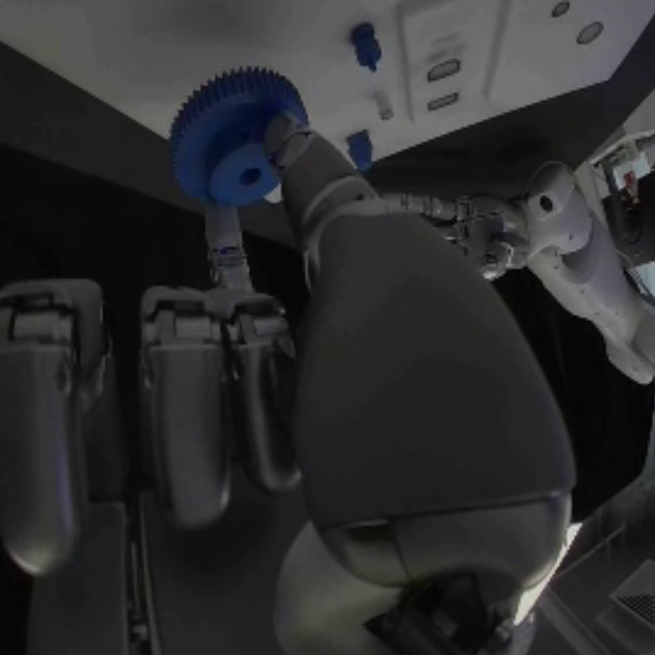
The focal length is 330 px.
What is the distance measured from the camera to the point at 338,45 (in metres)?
0.152

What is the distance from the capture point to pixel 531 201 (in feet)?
1.075

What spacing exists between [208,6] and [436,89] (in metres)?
0.160

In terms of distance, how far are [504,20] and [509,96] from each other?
0.101 m

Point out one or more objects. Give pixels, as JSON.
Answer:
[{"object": "gear", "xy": [238, 138]}]

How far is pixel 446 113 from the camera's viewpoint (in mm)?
233

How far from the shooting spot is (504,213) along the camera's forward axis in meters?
0.340

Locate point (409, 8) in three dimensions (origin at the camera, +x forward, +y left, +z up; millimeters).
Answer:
(132, -45, 129)

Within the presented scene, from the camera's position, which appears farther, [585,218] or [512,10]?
[585,218]

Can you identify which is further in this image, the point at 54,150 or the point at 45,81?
the point at 54,150

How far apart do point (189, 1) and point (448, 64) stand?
0.159m

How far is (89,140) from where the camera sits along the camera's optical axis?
6.33 inches

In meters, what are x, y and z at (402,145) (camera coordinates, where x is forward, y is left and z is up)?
(0.286, -0.073, 0.136)

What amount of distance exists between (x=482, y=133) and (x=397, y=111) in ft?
0.444

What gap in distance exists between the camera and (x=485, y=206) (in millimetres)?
344

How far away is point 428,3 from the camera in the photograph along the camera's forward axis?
0.129m

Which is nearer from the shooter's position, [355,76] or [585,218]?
[355,76]

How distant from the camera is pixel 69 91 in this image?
11.9 cm
